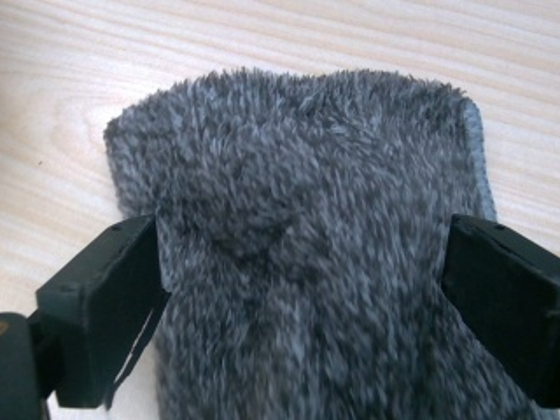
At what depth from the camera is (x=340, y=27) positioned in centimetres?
18.0

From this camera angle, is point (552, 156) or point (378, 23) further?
point (378, 23)

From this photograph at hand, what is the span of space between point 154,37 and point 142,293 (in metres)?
0.14

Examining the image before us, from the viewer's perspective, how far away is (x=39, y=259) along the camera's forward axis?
0.13 meters

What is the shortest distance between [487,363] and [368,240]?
52 millimetres

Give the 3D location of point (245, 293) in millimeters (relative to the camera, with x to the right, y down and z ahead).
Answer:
(-11, 26, 117)

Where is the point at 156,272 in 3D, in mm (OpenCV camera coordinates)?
(-30, 15, 91)

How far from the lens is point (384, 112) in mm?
130

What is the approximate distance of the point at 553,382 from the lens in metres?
0.07

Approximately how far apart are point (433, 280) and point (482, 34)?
149mm

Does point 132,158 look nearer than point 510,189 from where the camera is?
Yes

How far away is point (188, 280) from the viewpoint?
0.12 metres

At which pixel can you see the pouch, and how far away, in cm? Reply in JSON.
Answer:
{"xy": [293, 228], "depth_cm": 10.6}

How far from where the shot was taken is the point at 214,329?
113 millimetres

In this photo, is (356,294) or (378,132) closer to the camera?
(356,294)

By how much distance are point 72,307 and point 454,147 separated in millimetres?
123

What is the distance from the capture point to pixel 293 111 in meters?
0.12

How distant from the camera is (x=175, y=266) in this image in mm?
120
